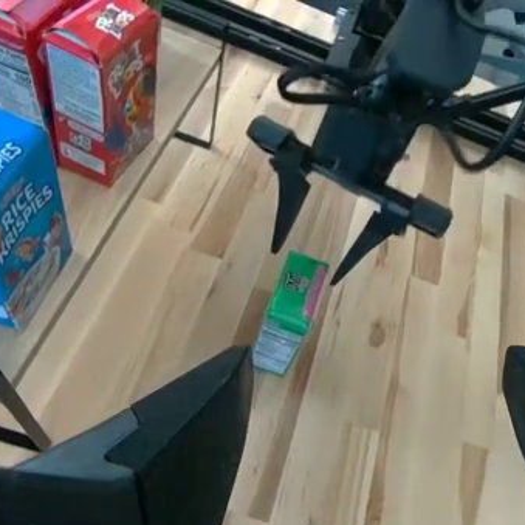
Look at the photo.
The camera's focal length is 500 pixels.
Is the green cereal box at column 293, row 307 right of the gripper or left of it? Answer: left
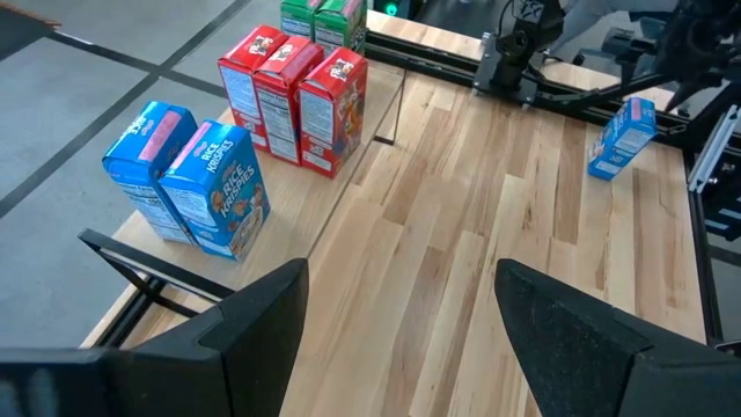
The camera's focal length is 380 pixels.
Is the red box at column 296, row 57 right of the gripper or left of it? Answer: left
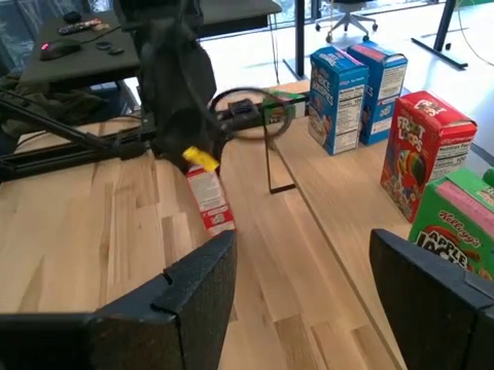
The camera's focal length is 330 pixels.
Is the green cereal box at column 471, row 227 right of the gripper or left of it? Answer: right
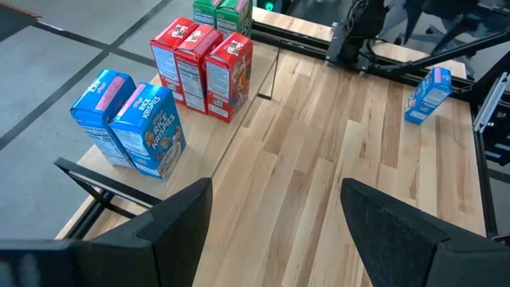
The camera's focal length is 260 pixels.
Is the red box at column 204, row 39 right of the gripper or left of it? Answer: left
